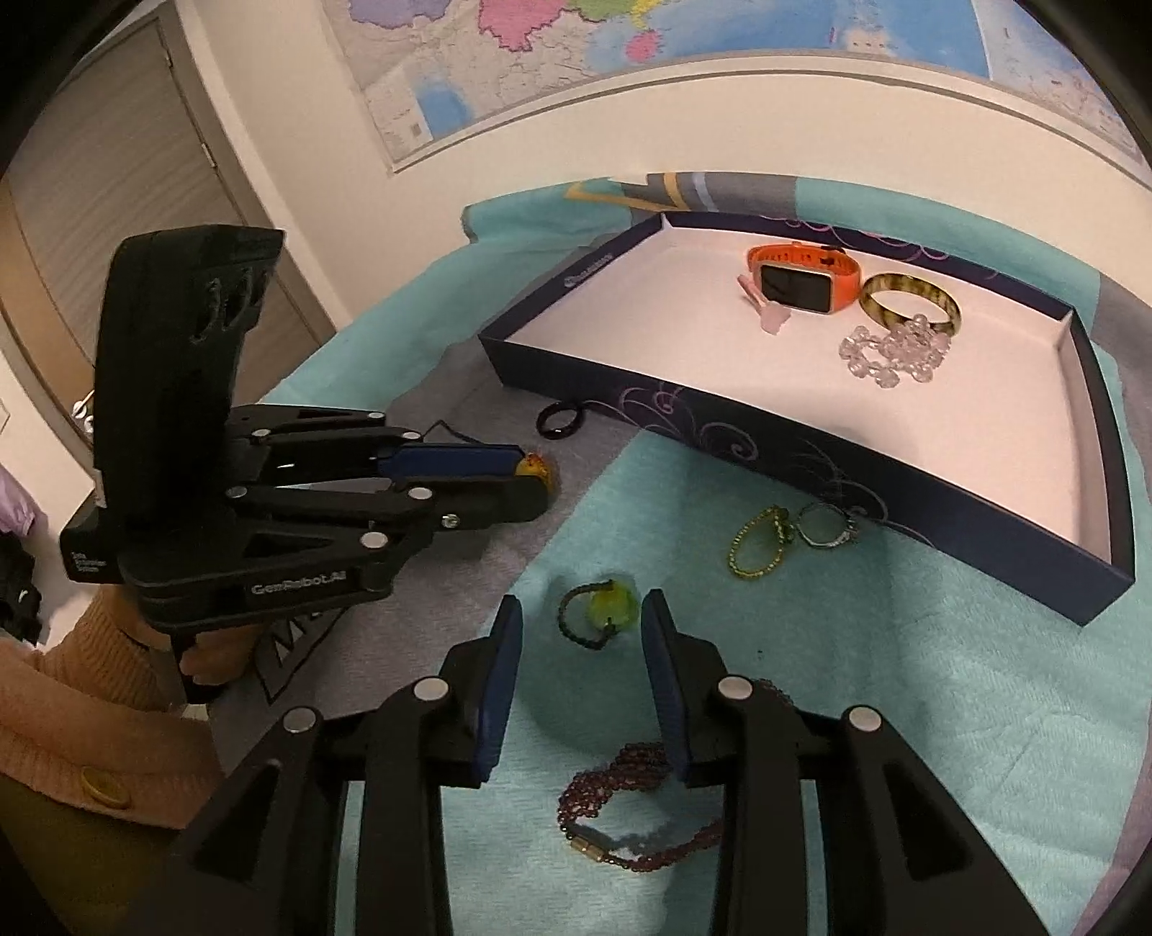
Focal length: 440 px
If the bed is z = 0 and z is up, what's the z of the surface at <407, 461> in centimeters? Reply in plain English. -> It's 3.4 cm up.
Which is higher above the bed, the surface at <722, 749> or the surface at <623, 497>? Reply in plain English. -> It's the surface at <722, 749>.
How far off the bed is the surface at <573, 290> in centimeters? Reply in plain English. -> Its height is 1.7 cm.
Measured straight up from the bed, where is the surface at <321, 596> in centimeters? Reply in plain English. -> It's 5.4 cm up.
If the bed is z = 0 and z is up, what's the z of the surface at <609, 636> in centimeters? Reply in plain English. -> It's 0.0 cm up.
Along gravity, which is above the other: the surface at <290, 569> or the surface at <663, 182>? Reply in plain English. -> It's the surface at <290, 569>.
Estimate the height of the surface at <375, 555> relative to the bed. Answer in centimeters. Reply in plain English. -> It's 5.3 cm up.
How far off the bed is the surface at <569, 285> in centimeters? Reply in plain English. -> Its height is 2.1 cm.
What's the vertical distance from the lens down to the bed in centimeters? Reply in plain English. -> The camera is at 12.6 cm.
